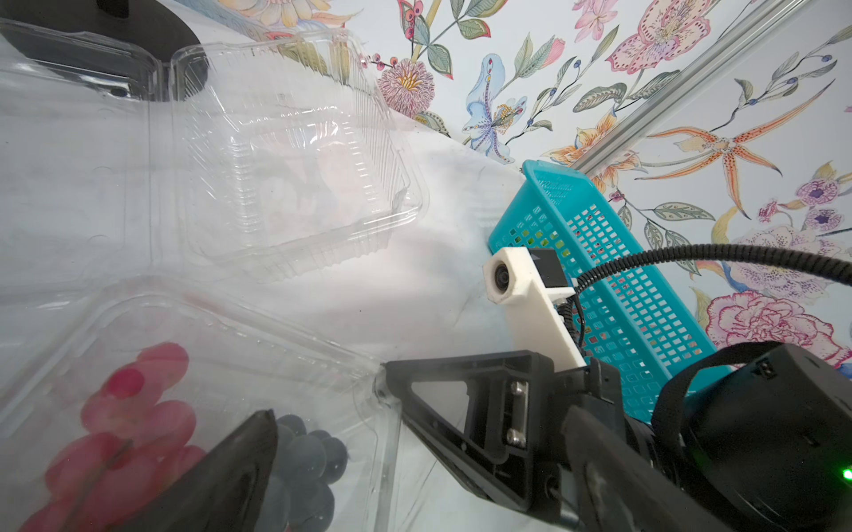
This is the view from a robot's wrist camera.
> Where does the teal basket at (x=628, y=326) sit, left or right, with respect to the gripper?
right
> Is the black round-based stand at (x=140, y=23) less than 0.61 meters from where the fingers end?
yep
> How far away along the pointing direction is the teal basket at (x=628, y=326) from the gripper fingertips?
roughly 152 millimeters
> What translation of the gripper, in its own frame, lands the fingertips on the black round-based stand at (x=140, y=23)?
left: 209 millimeters / up: 135 millimeters / forward: 208 millimeters
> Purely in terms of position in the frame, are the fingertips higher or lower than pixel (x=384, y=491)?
higher
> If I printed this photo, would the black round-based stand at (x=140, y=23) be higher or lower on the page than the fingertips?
higher
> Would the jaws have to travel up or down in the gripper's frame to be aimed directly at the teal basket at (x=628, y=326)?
down
